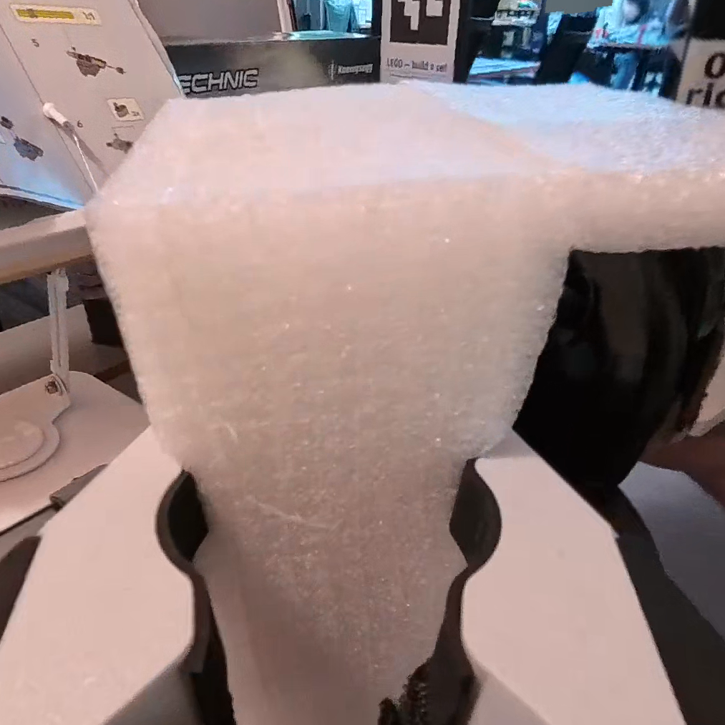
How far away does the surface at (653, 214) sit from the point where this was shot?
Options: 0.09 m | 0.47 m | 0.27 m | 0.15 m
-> 0.09 m
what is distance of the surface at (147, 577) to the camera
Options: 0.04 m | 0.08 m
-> 0.08 m
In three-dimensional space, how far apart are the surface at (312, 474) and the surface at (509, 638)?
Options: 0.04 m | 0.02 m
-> 0.04 m
